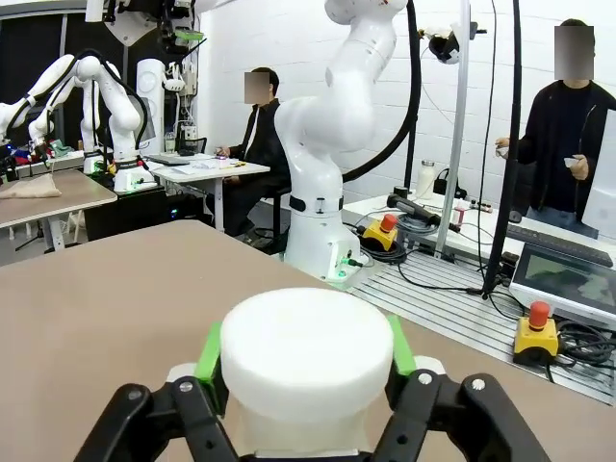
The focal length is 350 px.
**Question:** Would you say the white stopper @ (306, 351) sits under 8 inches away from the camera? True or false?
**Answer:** True

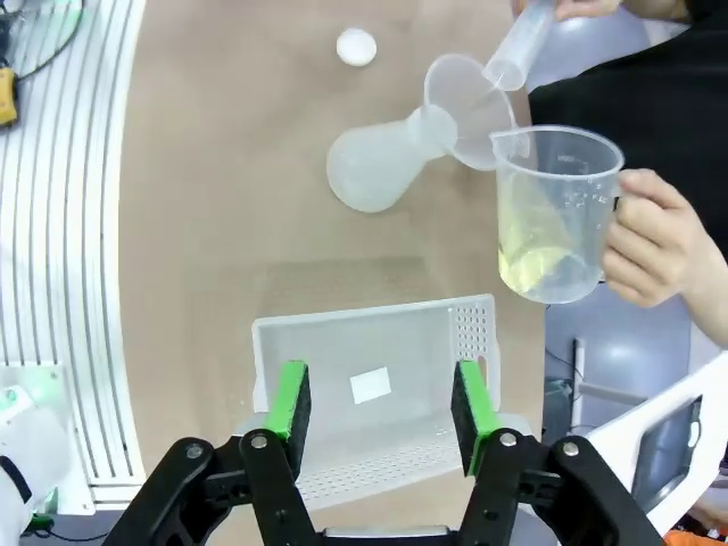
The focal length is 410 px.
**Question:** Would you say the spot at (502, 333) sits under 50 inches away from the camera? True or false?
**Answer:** True

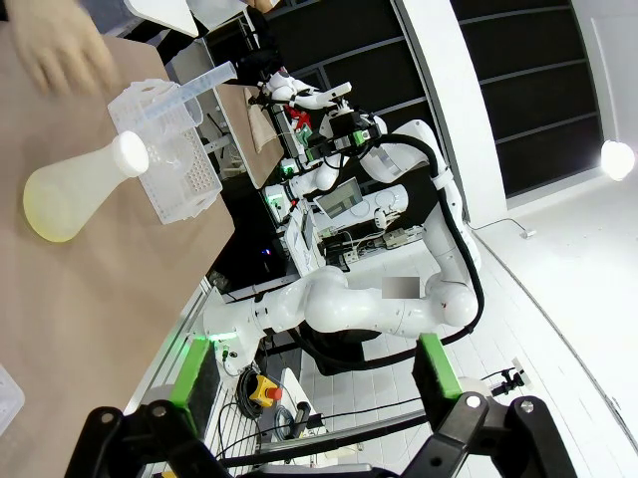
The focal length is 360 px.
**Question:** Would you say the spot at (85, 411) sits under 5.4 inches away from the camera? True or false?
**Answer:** False

